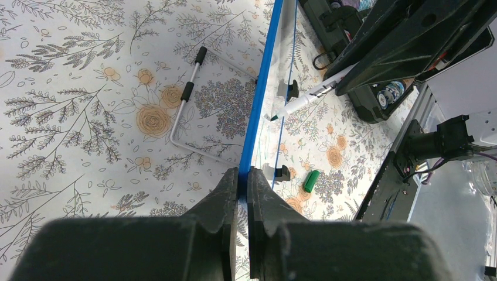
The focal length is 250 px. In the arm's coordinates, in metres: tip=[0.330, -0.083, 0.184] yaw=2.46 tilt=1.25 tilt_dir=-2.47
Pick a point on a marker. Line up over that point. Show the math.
Marker: pixel (326, 87)
Where the gripper would land: (167, 198)
Error right in the picture ≈ 0.078 m
Error up in the picture ≈ 0.081 m
Picture right, in the arm's axes = (cos(yaw), sin(yaw)) = (cos(2.46), sin(2.46)) = (-0.777, 0.630)
Picture up, in the arm's axes = (-sin(yaw), cos(yaw)) = (-0.630, -0.777)
Move = error right * picture right + error up * picture up = 0.078 * (-0.777, 0.630) + 0.081 * (-0.630, -0.777) = (-0.112, -0.014) m
New position = tip + move = (0.330, -0.083) + (-0.112, -0.014) = (0.218, -0.097) m
Distance to move = sqrt((-0.112)^2 + (-0.014)^2) = 0.113 m
Lined up to begin with (within 0.02 m)? 0.113 >= 0.02, so no
